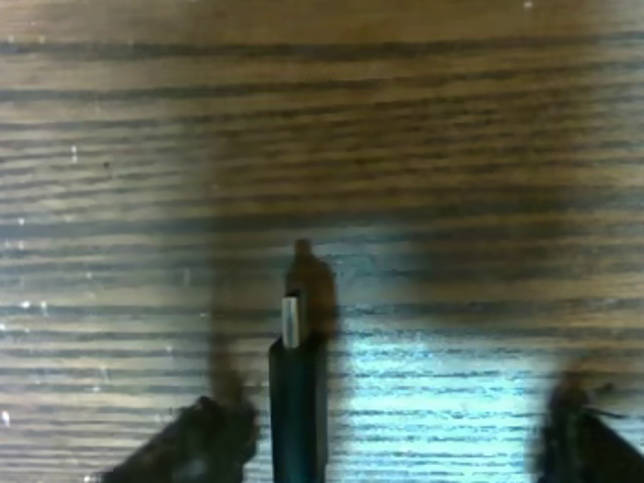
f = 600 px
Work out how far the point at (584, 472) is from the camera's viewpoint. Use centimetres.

7.7 centimetres or so.

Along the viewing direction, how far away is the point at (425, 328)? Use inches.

I'd estimate 3.6 inches.

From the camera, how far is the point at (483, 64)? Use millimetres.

About 72 millimetres from the camera.

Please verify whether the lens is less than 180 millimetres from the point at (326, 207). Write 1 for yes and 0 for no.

1

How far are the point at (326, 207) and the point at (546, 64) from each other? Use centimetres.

3.5 centimetres or so.

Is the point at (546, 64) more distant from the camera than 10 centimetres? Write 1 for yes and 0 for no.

0

